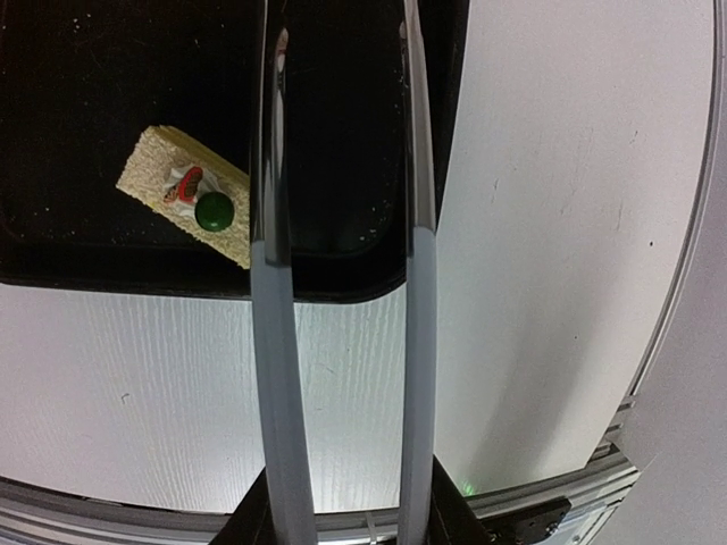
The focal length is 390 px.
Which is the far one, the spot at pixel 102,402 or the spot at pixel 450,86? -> The spot at pixel 102,402.
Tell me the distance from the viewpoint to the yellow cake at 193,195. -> 13.1 cm.
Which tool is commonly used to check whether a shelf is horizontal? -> A spirit level
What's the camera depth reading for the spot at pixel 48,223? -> 15.4 cm.
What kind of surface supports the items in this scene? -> A white wood-grain surface
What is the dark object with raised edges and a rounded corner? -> It is a black tray.
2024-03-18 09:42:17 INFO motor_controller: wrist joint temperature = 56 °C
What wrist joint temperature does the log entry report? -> 56 °C
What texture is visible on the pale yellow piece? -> The pale yellow piece has a rough, crumbly-looking texture.
